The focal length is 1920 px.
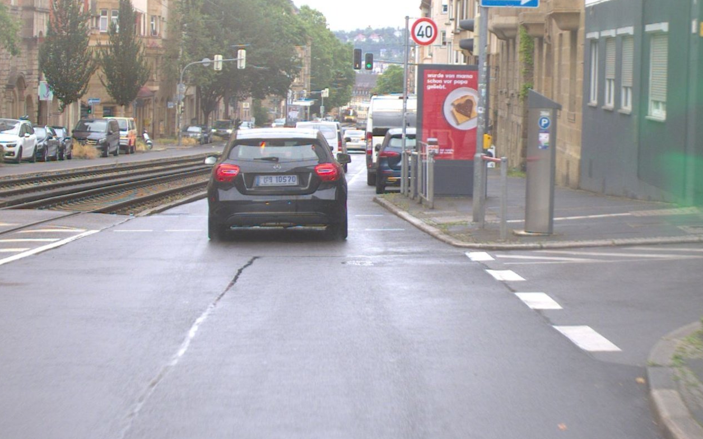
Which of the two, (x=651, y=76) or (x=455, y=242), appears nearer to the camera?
(x=455, y=242)

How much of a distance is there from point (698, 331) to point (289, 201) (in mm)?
10817

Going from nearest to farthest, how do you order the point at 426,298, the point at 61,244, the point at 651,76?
the point at 426,298 → the point at 61,244 → the point at 651,76

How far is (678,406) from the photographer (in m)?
10.4

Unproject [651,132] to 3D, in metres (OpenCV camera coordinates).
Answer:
(5.22, -1.50, 33.29)

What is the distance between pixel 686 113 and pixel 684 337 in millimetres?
16562

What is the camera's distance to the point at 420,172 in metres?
39.8

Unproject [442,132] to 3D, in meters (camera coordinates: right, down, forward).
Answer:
(1.76, -1.67, 36.96)

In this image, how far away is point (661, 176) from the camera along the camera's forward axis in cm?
3168

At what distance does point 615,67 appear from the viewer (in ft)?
134

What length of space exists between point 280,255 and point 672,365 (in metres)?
9.51

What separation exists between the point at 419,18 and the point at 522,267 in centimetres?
2056

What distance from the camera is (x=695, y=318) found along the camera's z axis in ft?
49.4

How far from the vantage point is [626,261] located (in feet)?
65.9

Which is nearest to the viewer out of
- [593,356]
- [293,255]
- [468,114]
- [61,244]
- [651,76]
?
[593,356]

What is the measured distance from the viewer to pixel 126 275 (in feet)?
60.2

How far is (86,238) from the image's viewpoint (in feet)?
80.0

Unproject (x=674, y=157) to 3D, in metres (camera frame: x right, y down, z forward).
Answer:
(5.12, -0.98, 30.32)

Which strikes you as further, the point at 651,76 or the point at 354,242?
the point at 651,76

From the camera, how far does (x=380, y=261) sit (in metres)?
20.6

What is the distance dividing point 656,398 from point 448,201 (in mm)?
20004

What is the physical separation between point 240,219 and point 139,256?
9.31 feet

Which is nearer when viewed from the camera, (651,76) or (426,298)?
(426,298)
